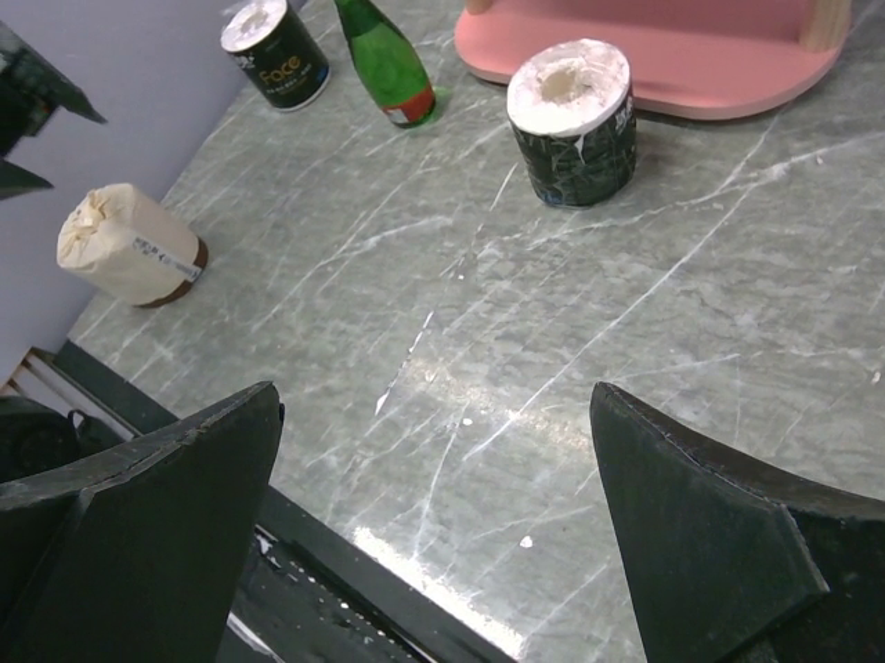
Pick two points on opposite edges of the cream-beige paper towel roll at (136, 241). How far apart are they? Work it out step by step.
True size: about 11.6 cm
Edges: (102, 288), (162, 207)
Size in the image = sqrt((162 - 102)^2 + (288 - 207)^2) = 101 px
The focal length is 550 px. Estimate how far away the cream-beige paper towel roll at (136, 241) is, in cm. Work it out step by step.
Distance from the camera = focal length * true size / size in the image = 550 * 11.6 / 101 = 63.2 cm
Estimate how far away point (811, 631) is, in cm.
6.1
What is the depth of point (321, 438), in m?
0.505
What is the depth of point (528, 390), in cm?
44.9
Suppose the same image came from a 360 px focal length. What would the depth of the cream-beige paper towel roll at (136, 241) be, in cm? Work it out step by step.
Distance from the camera = focal length * true size / size in the image = 360 * 11.6 / 101 = 41.3 cm
